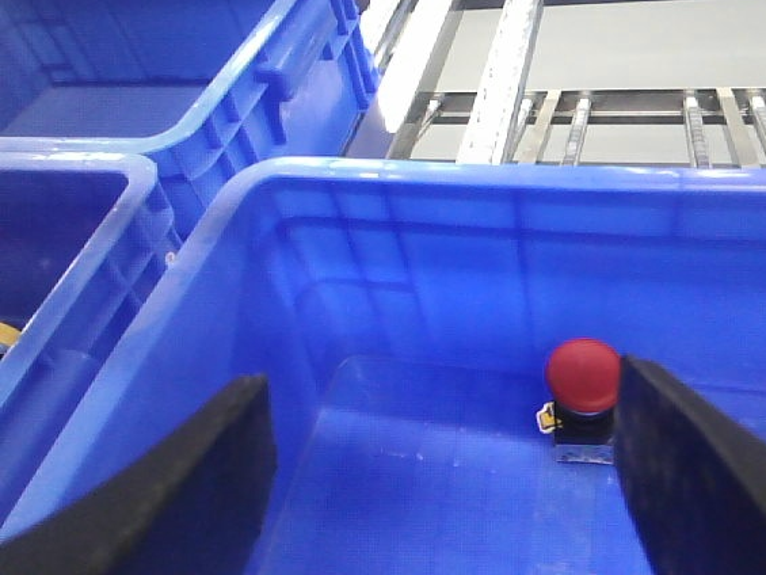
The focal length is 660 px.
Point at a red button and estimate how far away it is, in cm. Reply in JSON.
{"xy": [583, 370], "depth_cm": 31.2}
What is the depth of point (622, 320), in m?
0.339
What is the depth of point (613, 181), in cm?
28.0
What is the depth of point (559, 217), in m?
0.297
